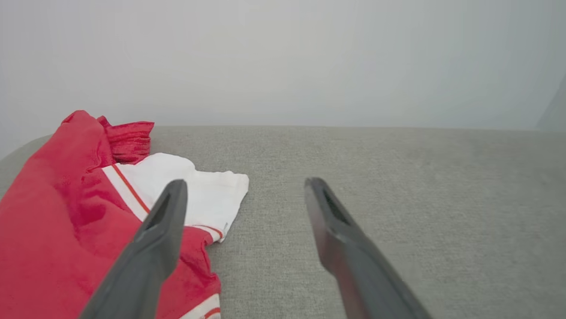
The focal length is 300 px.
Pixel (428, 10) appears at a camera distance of 21.2 inches.
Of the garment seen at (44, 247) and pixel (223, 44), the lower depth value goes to the garment seen at (44, 247).
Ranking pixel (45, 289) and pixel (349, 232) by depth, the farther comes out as pixel (45, 289).
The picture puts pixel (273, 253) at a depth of 9.9 inches.
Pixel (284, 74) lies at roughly 21.9 inches from the camera.
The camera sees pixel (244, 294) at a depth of 8.7 inches.
